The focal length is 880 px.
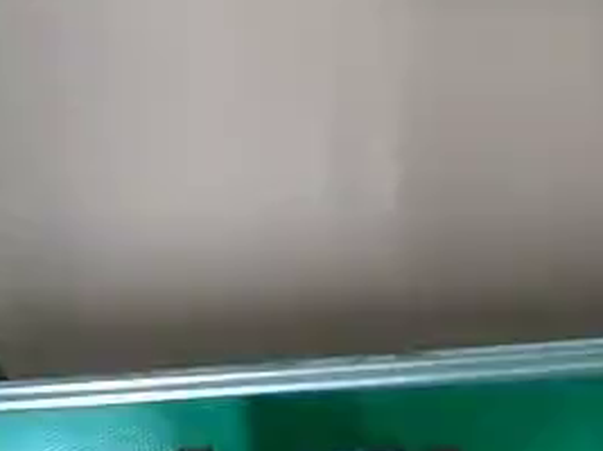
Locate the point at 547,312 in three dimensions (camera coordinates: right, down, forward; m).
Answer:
(0.070, 0.024, 0.244)

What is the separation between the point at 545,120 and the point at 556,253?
0.04 m

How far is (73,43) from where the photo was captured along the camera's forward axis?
25.4 centimetres

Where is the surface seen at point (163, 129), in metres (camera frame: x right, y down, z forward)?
(-0.039, -0.028, 0.252)

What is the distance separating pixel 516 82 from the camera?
24.1 cm

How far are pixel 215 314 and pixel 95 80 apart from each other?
0.07 metres

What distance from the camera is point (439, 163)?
0.803 feet

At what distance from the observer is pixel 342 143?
24.7cm

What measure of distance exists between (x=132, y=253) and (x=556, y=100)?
5.05 inches

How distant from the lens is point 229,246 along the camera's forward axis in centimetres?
25.2

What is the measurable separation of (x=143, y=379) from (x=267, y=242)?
2.86 inches

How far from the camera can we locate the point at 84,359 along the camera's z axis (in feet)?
0.85

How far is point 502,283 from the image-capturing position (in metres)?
0.24

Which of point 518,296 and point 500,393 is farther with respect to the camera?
point 518,296

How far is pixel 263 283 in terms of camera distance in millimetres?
252

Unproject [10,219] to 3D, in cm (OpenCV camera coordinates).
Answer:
(-8.3, -0.2, 25.9)

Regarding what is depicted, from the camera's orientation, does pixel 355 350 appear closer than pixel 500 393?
No

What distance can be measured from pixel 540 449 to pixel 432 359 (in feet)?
0.09

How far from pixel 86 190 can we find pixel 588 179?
0.14m

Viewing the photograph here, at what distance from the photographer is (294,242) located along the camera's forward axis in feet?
0.82
